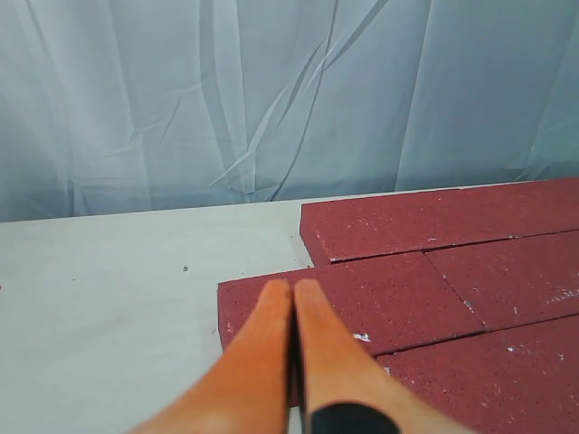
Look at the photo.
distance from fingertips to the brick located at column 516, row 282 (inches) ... 17.1
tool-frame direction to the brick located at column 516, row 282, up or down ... down
